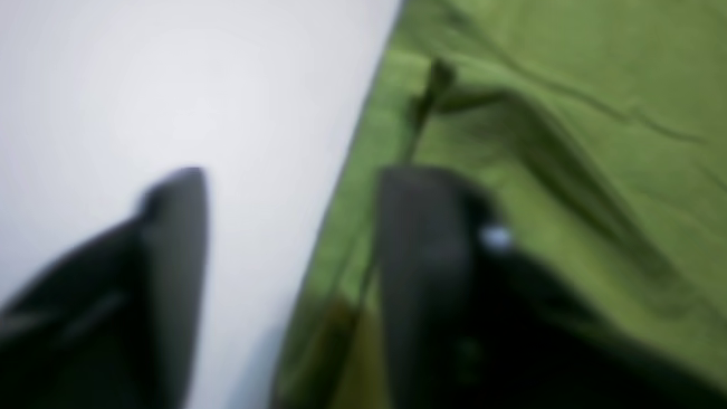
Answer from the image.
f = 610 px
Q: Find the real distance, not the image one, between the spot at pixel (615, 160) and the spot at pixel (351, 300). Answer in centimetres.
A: approximately 10.4cm
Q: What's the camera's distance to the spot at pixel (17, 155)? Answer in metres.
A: approximately 0.141m
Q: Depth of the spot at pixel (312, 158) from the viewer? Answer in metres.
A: approximately 0.169m
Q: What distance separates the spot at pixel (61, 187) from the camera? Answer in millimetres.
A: approximately 142mm
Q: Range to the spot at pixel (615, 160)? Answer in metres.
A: approximately 0.205m
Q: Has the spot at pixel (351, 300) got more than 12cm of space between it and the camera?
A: yep
